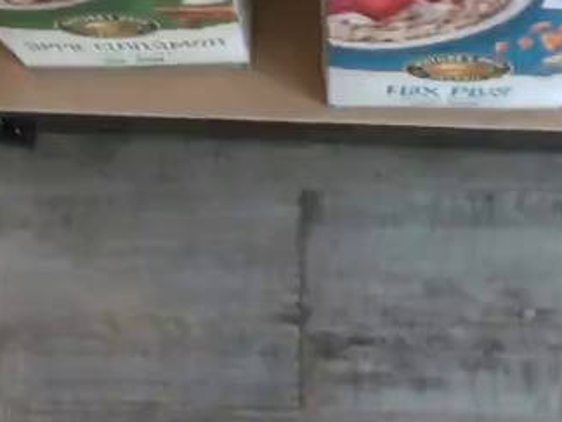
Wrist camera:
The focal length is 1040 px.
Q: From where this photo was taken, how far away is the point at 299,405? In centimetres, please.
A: About 63.2 centimetres
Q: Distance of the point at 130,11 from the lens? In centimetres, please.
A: About 47.6 centimetres
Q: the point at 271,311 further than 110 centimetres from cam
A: No
